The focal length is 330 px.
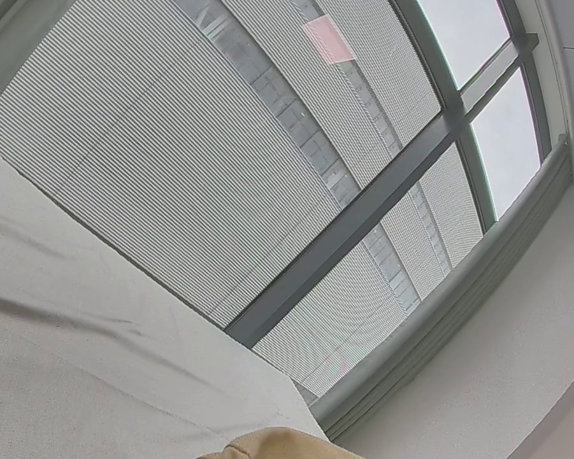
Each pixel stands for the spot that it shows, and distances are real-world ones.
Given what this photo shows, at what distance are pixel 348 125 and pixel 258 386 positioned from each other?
1144mm

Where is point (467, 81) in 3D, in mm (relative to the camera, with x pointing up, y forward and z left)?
(825, 1693, -995)

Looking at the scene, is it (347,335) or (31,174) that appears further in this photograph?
(347,335)

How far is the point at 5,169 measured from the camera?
0.711 m

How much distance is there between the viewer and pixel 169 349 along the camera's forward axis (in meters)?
0.716

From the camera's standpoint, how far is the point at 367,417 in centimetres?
181.5

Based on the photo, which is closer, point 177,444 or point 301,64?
point 177,444

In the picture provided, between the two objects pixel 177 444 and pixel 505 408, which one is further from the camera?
pixel 505 408

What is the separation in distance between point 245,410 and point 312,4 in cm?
147.3

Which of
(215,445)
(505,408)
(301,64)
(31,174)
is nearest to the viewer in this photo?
(215,445)

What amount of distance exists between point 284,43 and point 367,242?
3.051 feet

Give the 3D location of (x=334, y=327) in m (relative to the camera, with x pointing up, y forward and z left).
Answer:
(-0.490, 1.638, -0.250)

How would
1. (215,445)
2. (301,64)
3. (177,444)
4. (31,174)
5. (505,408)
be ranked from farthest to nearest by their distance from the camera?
(505,408) > (301,64) > (31,174) > (215,445) > (177,444)

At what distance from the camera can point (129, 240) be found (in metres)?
1.137

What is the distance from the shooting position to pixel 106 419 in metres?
0.357

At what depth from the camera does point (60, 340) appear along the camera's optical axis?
0.409 m

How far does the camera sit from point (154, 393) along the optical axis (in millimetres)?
508

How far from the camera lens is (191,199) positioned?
1225mm

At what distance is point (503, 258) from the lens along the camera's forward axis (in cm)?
193.6

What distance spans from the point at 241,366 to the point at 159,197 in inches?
26.91

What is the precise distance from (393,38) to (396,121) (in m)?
0.384

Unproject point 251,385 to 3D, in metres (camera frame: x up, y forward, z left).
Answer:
(-0.505, 0.987, 0.106)

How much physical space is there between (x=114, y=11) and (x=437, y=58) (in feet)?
4.669
